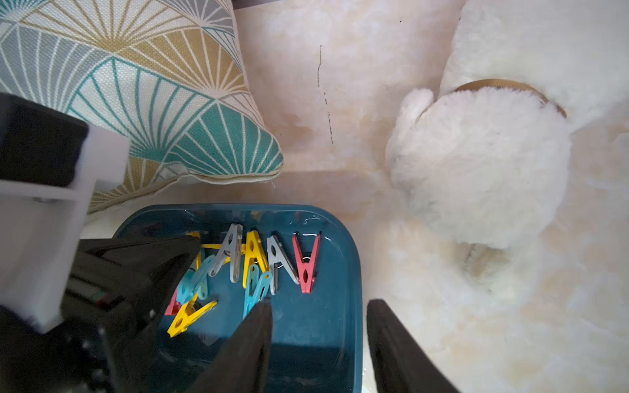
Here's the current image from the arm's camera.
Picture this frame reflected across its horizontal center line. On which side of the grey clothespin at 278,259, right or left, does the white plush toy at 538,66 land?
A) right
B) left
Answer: A)
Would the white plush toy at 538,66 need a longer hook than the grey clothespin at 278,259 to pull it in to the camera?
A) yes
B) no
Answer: B)
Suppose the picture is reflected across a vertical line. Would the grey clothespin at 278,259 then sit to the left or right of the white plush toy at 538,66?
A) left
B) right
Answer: B)
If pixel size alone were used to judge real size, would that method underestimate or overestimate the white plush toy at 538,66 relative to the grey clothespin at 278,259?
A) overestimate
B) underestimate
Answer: A)
